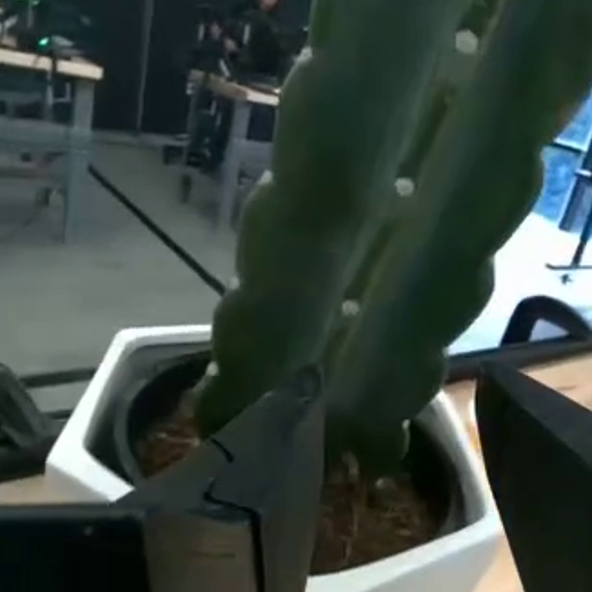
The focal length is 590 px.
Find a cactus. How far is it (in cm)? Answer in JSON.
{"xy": [451, 62], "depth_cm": 11.6}
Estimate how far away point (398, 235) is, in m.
0.132
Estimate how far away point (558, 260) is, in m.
4.361
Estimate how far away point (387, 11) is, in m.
0.128
